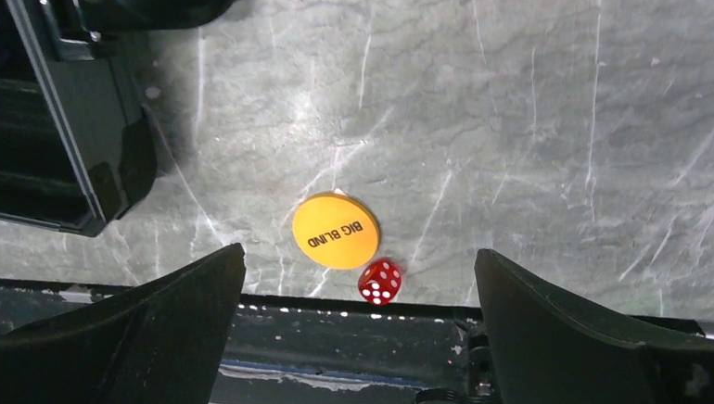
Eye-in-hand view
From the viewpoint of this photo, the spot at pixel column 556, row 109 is 161 mm away.
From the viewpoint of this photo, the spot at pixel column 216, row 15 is 162 mm away.
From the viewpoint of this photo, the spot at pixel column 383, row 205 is 205 mm away.
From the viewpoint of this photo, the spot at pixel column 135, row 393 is 84 mm away.
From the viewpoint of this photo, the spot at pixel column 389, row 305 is 242 mm away.
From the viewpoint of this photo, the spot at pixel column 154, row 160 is 211 mm away.
